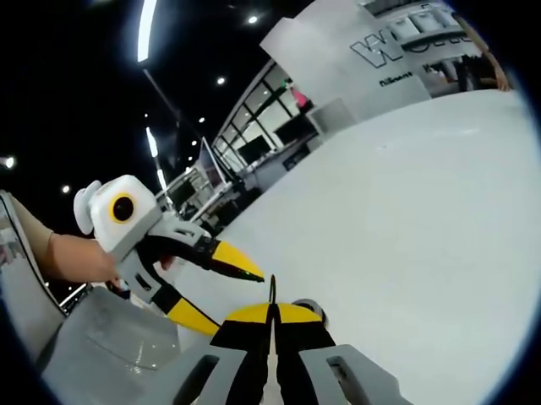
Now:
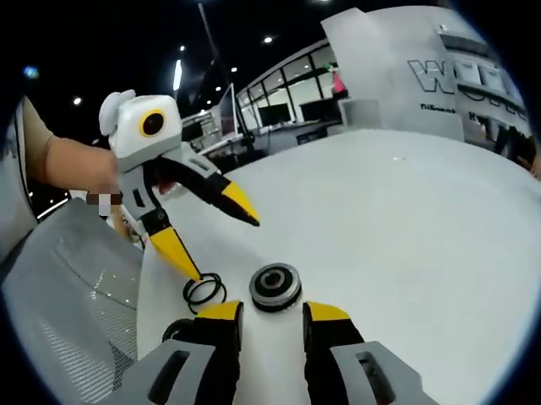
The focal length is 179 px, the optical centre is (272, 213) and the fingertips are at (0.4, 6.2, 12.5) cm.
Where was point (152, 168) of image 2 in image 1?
[145, 247]
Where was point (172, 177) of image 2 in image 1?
[167, 251]
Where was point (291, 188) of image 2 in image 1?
[290, 221]
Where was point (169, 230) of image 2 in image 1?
[182, 302]
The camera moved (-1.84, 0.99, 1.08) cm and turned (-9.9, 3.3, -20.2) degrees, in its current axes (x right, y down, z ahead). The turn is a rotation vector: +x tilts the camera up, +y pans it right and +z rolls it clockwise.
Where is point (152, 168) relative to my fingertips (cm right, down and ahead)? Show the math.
Match in image 1: (145, 247)
Lens distortion: too large to triangulate
Depth by eye ≈ 15.8 cm
Right of the camera ≈ -13.0 cm
Down from the camera ≈ -4.9 cm
Offset = (right, down, depth) − fingertips = (-13.0, -4.9, 15.8) − (0.4, 6.2, 12.5) = (-13.4, -11.1, 3.3) cm
Would closing now pinch that exact spot? no
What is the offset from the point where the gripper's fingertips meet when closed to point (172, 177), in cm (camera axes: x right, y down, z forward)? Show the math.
Match in image 1: (167, 251)
Lens distortion: too large to triangulate
Depth by eye ≈ 17.6 cm
Right of the camera ≈ -11.2 cm
Down from the camera ≈ -4.0 cm
Offset = (right, down, depth) − fingertips = (-11.2, -4.0, 17.6) − (0.4, 6.2, 12.5) = (-11.6, -10.2, 5.1) cm
Would closing now pinch that exact spot? no
